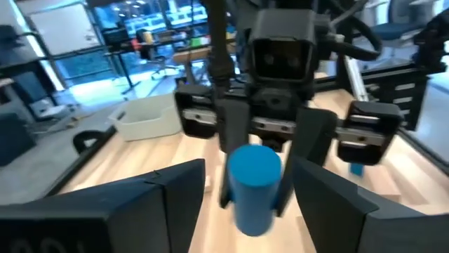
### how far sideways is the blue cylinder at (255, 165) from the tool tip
0.2 in right.

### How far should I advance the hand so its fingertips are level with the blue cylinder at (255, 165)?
Around 0.5 in forward.

